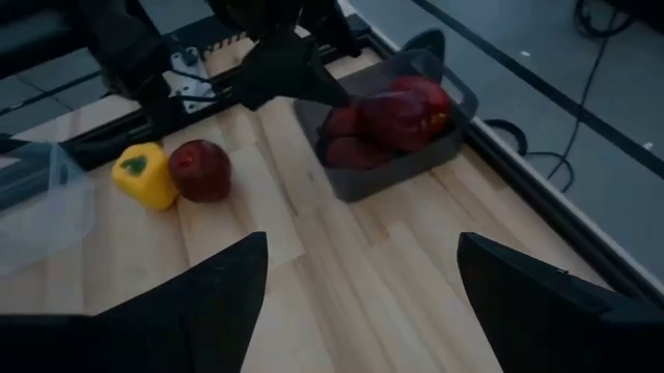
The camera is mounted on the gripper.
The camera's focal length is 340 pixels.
If the image were cropped to keep only x < width / 2, would the yellow pepper near (141, 175) be cut out?
[A] no [B] yes
Answer:
A
If you covered the half of the photo that does show the red fruit near (199, 162), which half would stay visible, left or right?
[A] right [B] left
Answer:
A
Moving sideways, through which edge could the red fruit near (199, 162) leave the frame after the shorter trip: right or left?
[A] left [B] right
Answer:
A
